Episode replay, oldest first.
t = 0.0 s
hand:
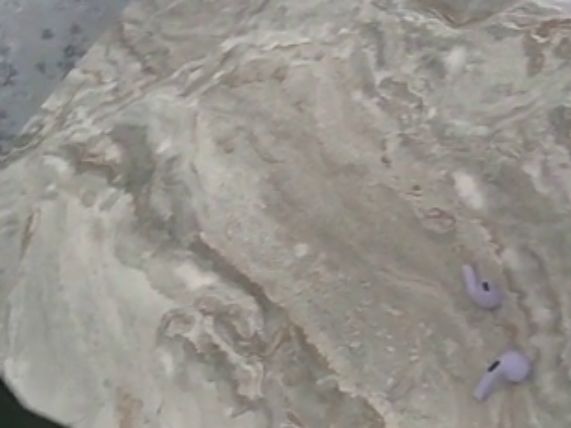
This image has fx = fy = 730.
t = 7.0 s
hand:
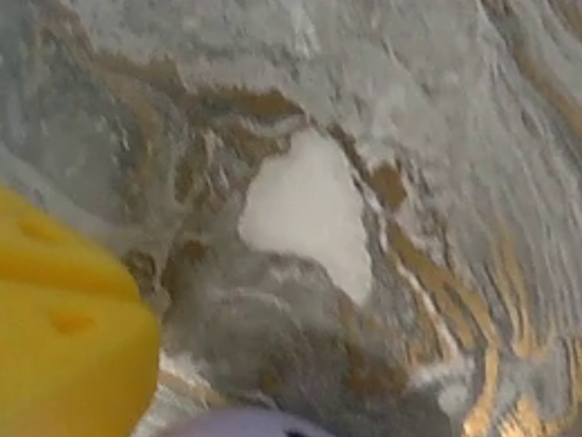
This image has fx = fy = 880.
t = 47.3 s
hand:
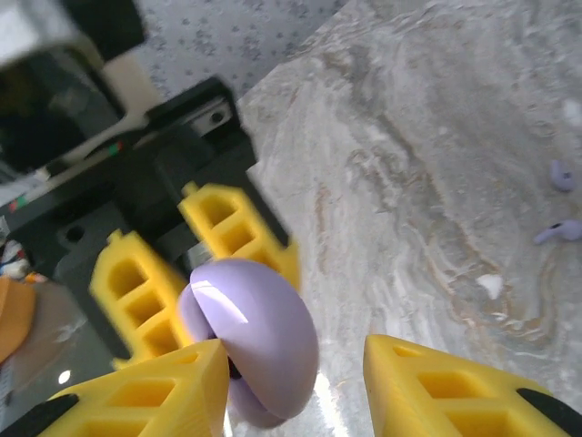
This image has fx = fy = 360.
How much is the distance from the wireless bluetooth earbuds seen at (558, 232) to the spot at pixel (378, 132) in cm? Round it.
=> 22 cm
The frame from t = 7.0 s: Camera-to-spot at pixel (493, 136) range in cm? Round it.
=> 9 cm
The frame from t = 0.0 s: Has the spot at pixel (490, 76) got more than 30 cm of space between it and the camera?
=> yes
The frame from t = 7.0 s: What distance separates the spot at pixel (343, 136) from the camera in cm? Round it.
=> 11 cm
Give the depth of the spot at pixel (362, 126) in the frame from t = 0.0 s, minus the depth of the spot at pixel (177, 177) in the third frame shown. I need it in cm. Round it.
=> 39 cm
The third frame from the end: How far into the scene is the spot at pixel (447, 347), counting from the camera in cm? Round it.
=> 40 cm
